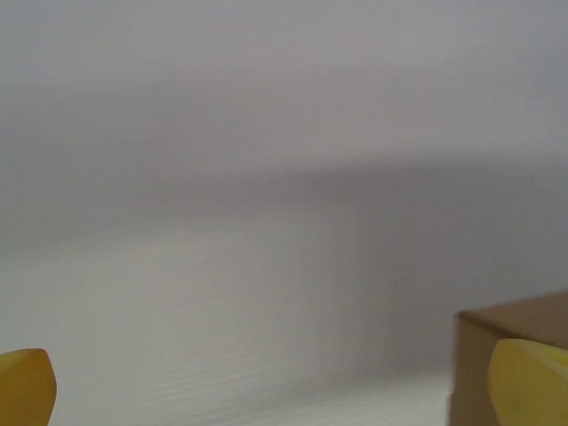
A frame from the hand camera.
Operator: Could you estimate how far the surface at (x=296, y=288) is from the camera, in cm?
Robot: 28.3 cm
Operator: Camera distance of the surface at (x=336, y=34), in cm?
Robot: 35.8 cm
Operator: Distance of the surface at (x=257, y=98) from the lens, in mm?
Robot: 318 mm
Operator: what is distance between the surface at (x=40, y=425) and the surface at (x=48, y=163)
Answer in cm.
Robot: 21.0 cm
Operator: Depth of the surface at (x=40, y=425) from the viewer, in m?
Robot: 0.089 m
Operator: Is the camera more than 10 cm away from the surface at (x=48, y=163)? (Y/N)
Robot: Y
